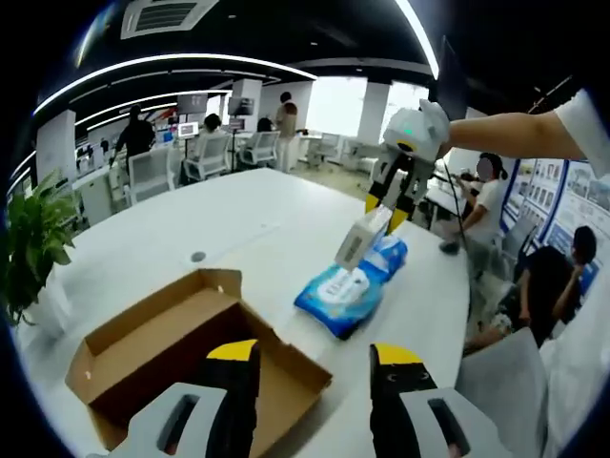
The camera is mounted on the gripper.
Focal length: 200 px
Operator: distance from camera to the open brown cardboard shoe box located at [182, 354] (centimeters)?
Robot: Around 18.9 centimetres.
Operator: What distance is there between the point at [344, 297] and the point at [360, 359] (centimeters)?
Robot: They're about 11.2 centimetres apart.
Operator: The point at [430, 246] is it farther from camera than the point at [243, 344]?
Robot: Yes
